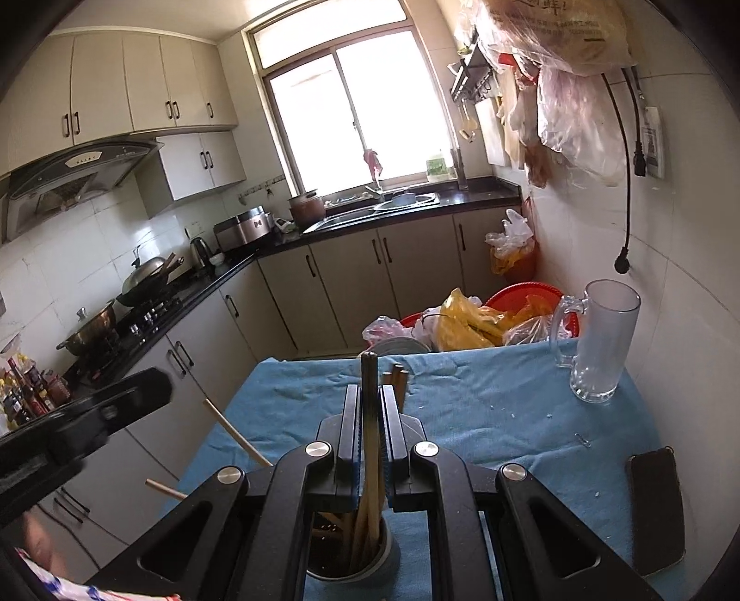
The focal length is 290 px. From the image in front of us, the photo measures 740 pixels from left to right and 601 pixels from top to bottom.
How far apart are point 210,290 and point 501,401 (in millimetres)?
1262

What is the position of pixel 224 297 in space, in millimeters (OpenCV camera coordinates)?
(-689, -111, 1264)

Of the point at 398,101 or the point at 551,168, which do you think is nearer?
the point at 551,168

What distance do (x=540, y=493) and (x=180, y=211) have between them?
2.119 m

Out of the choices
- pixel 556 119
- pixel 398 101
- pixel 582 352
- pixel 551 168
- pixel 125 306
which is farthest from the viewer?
pixel 398 101

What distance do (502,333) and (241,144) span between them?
6.798 ft

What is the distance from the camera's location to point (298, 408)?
17.69 inches

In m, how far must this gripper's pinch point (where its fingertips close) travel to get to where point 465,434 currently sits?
0.260

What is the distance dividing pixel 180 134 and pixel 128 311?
108.0 cm

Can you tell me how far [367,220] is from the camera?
131.2 centimetres

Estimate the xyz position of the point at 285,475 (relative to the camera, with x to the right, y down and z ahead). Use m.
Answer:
(-0.022, 0.042, 0.066)

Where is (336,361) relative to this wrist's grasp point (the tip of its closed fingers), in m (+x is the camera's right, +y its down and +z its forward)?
(-0.056, 0.043, 0.404)

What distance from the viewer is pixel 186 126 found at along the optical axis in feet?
3.673

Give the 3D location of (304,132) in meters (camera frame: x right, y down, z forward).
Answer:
(-0.429, -1.324, 1.660)

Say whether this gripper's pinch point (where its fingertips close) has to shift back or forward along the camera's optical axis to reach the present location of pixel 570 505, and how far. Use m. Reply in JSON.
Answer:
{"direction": "forward", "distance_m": 0.063}

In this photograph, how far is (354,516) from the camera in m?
0.186

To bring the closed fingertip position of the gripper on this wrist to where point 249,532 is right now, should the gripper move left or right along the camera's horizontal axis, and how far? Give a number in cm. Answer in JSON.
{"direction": "left", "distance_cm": 3.3}

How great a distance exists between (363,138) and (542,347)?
1.759 meters

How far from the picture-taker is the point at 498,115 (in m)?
0.797

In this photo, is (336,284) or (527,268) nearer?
(527,268)

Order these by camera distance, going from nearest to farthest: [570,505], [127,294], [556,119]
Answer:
1. [570,505]
2. [556,119]
3. [127,294]

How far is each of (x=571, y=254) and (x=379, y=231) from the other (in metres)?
0.871

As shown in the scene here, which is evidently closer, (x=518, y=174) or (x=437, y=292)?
(x=518, y=174)

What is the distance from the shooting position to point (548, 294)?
0.691 meters

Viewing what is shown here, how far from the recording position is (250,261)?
1476 millimetres

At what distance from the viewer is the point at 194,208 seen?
1661 millimetres

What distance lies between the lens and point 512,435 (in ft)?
0.986
